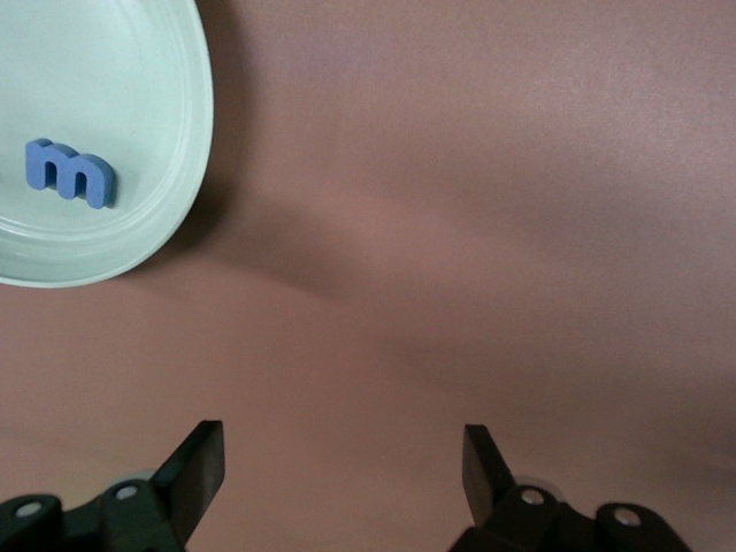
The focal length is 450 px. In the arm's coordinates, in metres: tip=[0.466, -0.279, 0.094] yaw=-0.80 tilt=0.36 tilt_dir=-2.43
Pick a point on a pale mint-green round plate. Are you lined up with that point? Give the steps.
Pale mint-green round plate: pixel (108, 79)
Where the gripper would land: (356, 312)
Offset right in the image: about -0.107 m
Offset up in the image: about 0.125 m
Image right, in the arm's axes = (cos(yaw), sin(yaw)) = (cos(-0.80), sin(-0.80)) = (0.697, -0.717)
Image up, in the arm's axes = (-sin(yaw), cos(yaw)) = (0.717, 0.697)
Move = offset right * image right + offset up * image up = -0.107 * (0.697, -0.717) + 0.125 * (0.717, 0.697) = (0.015, 0.164) m
Goal = tip + move = (0.466, -0.279) + (0.015, 0.164) = (0.481, -0.115) m
Length of the move = sqrt(0.015^2 + 0.164^2) = 0.165 m
Lined up (within 0.02 m)? 0.165 >= 0.02, so no
